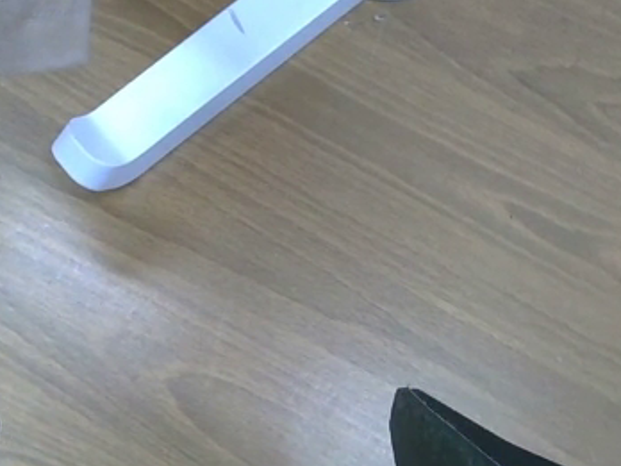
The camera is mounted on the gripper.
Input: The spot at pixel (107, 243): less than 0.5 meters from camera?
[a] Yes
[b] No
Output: a
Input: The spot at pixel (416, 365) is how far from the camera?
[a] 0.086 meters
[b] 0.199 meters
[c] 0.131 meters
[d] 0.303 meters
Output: d
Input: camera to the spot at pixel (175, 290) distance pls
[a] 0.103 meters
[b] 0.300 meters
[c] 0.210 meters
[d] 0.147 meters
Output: b
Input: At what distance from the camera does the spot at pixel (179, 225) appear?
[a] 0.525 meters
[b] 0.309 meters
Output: b
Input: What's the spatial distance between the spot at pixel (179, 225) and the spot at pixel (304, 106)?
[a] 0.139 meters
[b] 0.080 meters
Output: b
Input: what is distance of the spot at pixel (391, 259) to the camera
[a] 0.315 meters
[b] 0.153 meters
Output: a
